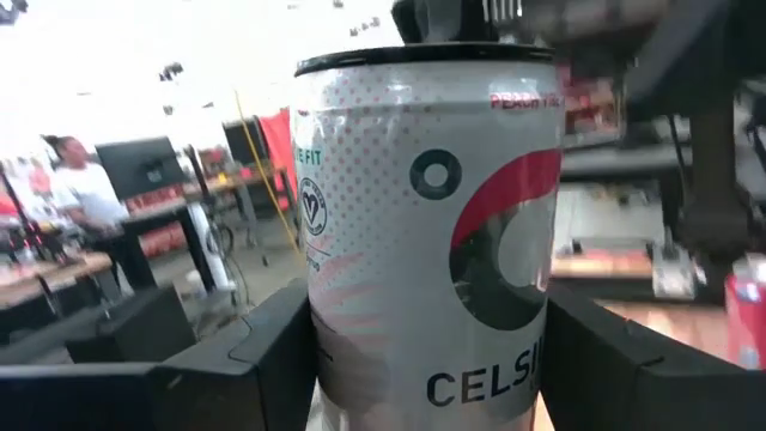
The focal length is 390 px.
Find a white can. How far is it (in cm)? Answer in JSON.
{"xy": [429, 120], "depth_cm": 5.9}
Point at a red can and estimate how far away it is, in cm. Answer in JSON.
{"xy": [746, 281], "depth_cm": 39.6}
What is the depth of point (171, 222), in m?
3.158
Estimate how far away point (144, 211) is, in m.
2.890
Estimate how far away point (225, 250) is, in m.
3.528
